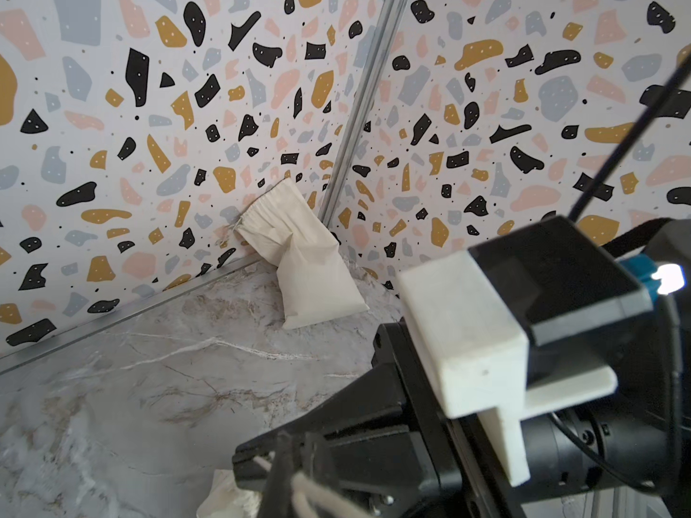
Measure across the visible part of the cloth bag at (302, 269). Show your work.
True size ≈ 27.3 cm
Edge pixels: (265, 194), (328, 320)
Apparent size = √((328 - 265)² + (320 - 194)²) = 141 px
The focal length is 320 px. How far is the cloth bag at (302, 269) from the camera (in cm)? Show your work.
Depth = focal length × true size / apparent size = 320 × 27.3 / 141 = 62.0 cm
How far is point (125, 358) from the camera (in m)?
0.490
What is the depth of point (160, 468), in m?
0.405
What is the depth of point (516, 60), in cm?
53.1
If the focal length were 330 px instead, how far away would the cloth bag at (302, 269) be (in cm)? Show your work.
Depth = focal length × true size / apparent size = 330 × 27.3 / 141 = 63.9 cm
